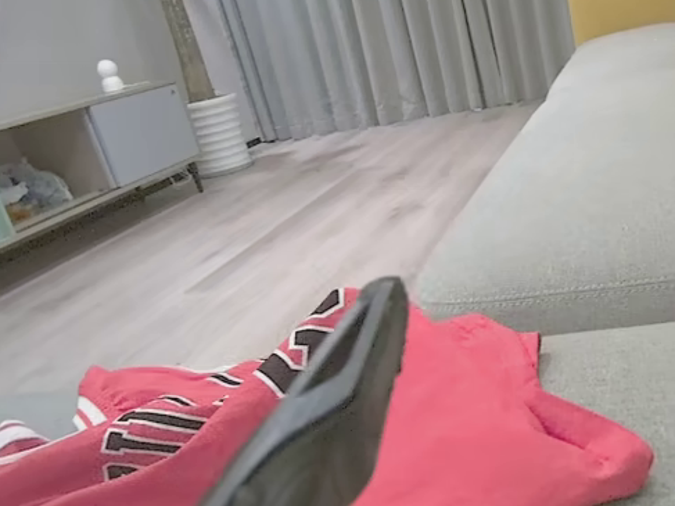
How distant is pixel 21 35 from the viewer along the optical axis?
9.994ft

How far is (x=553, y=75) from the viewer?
136.69 inches

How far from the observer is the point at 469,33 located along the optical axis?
141.75 inches

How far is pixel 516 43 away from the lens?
351.3cm

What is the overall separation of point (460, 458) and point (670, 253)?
0.358 meters

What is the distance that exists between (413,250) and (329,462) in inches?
68.28

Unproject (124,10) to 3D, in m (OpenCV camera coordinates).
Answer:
(-0.956, -1.130, 3.521)

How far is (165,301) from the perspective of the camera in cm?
196.8

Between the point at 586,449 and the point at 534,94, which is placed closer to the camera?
the point at 586,449

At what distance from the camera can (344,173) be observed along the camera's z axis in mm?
2933

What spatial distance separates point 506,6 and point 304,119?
1356 millimetres

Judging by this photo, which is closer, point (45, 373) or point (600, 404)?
point (600, 404)

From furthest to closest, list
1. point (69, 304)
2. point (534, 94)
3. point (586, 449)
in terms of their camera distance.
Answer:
point (534, 94) > point (69, 304) > point (586, 449)

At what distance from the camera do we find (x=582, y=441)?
11.04 inches

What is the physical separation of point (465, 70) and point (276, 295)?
234.9cm

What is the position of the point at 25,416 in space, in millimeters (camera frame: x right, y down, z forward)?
(-219, 119, 574)

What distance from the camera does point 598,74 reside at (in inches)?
62.18

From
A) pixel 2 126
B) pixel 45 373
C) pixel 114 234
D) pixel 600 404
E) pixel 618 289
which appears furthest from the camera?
pixel 114 234

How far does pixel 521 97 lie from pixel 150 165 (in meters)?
1.860

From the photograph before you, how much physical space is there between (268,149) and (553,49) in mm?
1685

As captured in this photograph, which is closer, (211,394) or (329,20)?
(211,394)

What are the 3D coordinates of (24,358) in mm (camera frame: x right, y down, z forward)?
(-714, 248, 1866)

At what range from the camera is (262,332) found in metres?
1.570
